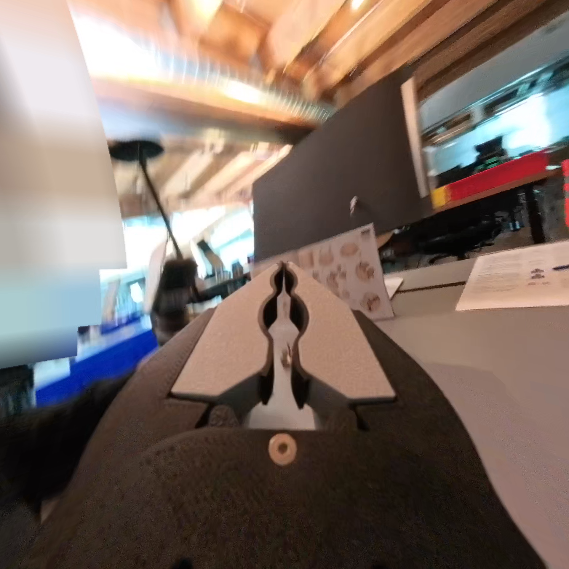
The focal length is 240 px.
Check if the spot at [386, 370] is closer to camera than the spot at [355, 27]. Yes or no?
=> Yes.
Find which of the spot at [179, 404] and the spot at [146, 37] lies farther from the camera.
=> spot at [146, 37]
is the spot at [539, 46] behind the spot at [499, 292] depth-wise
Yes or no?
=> Yes.
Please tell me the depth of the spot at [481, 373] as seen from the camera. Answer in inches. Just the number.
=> 9.1
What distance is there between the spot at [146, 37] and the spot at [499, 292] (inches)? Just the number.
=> 112.9
